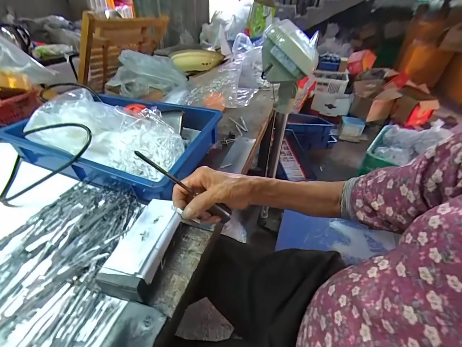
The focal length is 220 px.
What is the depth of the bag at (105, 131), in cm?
48.8
